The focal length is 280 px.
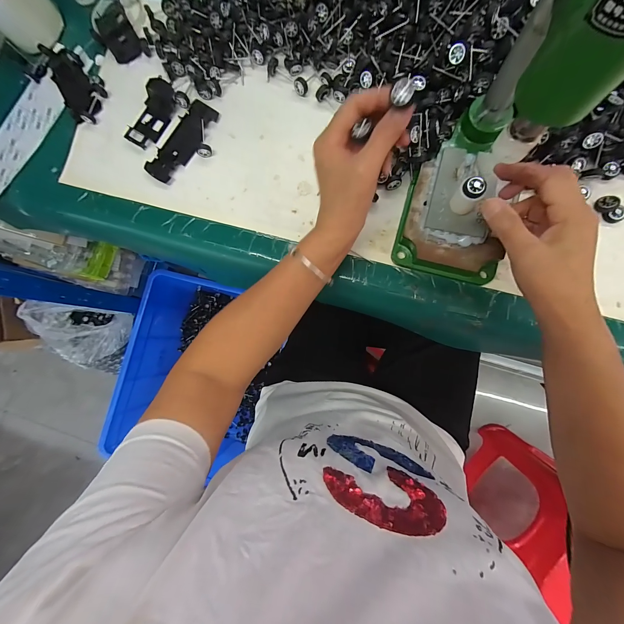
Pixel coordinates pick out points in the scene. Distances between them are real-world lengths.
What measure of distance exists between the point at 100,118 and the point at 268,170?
27.8cm

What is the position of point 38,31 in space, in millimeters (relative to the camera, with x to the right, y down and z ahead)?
(-416, -426, 431)

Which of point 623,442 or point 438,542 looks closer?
point 438,542

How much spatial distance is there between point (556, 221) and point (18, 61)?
77.4 centimetres

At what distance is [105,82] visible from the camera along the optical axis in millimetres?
431

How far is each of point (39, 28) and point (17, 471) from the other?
1.676 metres

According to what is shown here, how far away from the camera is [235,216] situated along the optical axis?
38.1 centimetres

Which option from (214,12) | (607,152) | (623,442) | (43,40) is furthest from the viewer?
(43,40)

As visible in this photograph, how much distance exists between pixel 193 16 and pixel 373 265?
1.445ft

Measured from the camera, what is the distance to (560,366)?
0.848 ft

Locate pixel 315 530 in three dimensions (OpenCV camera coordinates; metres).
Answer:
(0.002, 0.145, 0.189)

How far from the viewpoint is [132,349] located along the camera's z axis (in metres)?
0.872

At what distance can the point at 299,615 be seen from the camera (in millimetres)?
147

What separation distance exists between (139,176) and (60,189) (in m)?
0.135

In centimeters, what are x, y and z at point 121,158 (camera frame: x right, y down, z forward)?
(-27.2, -21.9, 40.5)

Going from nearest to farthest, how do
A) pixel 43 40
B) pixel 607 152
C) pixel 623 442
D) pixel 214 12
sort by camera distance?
pixel 623 442 → pixel 607 152 → pixel 214 12 → pixel 43 40

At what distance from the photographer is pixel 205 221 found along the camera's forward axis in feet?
1.261

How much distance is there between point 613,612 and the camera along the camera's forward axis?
0.207 metres

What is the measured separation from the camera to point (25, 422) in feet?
4.091

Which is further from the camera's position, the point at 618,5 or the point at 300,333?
the point at 300,333

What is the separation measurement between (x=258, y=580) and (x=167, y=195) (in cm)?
42.6

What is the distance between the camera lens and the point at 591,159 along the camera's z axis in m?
0.322

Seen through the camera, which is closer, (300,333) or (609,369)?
(609,369)
